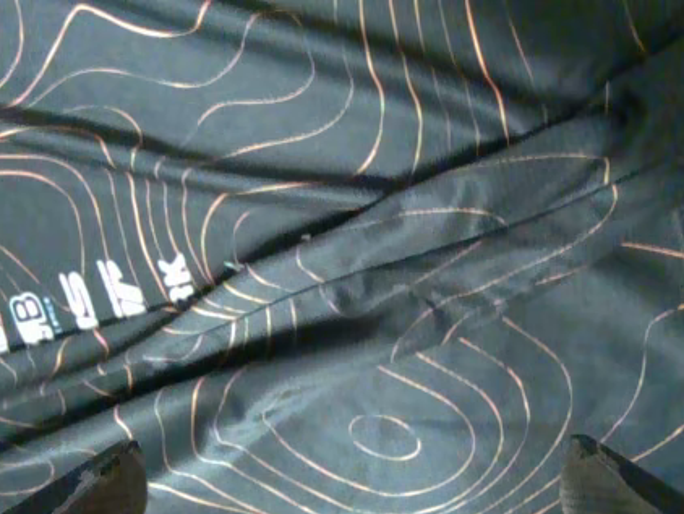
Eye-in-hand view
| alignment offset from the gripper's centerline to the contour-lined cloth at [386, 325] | 14 mm right / 26 mm down. |
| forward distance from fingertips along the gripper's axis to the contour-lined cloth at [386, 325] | 108 mm. |
